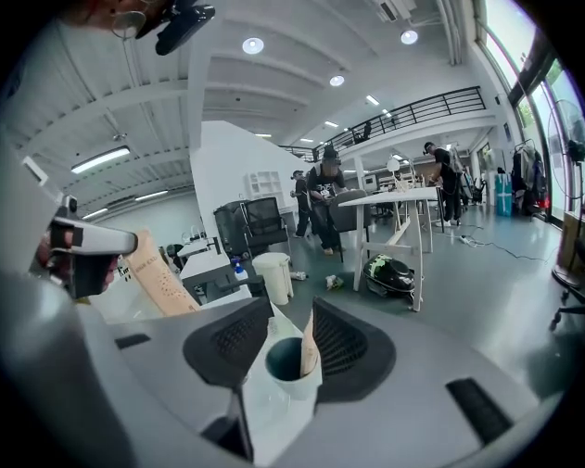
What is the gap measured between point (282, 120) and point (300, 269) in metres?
7.906

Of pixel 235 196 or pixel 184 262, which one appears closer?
pixel 184 262

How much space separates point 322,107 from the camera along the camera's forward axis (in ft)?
16.516

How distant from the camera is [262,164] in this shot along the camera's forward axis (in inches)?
145.23

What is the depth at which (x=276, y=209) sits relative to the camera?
2.028 meters

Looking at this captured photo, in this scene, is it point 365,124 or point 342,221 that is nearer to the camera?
point 342,221

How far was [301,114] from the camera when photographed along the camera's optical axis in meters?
5.759

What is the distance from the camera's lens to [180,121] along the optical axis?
155.3 centimetres

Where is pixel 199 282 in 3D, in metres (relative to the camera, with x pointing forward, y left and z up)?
(0.921, 0.703, -0.368)

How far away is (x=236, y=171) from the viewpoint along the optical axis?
10.699 ft

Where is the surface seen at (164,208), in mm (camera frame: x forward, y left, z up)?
(3940, 4586, 889)

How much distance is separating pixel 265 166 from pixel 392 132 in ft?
14.147

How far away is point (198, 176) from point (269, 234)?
195.3 centimetres

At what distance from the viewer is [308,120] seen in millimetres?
5867

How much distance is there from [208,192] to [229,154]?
54.05 inches

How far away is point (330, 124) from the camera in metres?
6.260

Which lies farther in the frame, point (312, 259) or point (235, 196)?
point (235, 196)

